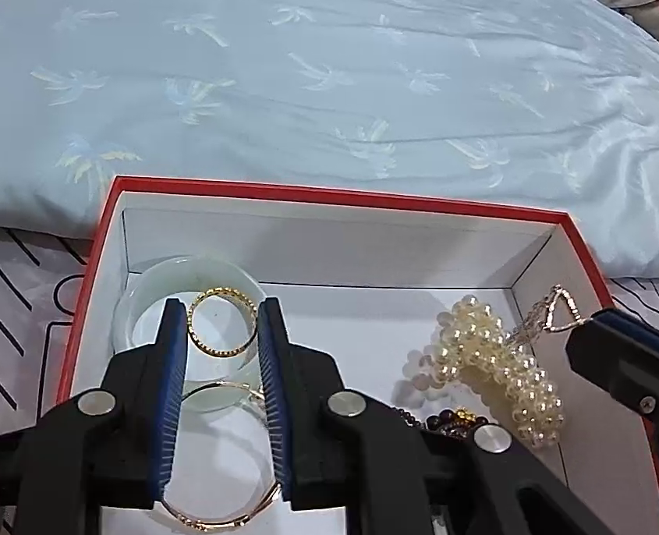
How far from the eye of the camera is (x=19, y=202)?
0.619 ft

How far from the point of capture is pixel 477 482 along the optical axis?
6.9cm

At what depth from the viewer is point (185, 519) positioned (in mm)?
163

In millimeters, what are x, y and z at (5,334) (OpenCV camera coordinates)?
(-142, 36, 179)

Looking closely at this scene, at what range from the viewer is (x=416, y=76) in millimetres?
344

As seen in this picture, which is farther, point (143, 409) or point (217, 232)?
point (217, 232)

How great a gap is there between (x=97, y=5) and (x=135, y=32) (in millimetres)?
57

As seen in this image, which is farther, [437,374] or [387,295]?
[387,295]

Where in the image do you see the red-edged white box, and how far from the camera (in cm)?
[377,258], 23.8 cm

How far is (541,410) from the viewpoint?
21.2 cm

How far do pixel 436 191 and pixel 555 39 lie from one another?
43.2cm

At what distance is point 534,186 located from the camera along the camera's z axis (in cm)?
29.4

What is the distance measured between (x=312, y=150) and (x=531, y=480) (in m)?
0.22

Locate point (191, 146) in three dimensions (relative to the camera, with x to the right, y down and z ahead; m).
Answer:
(-0.071, -0.063, 0.236)

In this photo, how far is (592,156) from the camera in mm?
351

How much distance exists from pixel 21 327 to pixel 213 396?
0.308ft

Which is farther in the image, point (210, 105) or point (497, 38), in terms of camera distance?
point (497, 38)

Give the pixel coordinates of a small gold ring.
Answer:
[221, 324]

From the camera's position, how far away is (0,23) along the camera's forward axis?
0.26 metres
